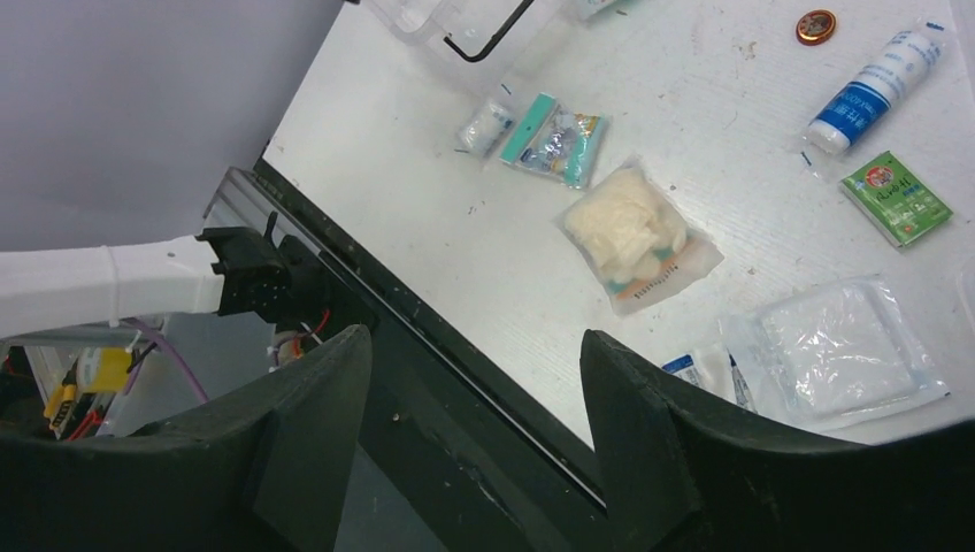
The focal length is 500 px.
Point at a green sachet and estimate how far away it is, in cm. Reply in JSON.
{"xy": [897, 197], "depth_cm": 33.0}
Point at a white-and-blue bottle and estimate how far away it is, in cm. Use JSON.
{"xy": [874, 91], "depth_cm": 33.7}
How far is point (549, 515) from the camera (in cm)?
43.1
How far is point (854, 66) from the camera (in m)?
0.372
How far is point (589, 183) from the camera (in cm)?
46.2
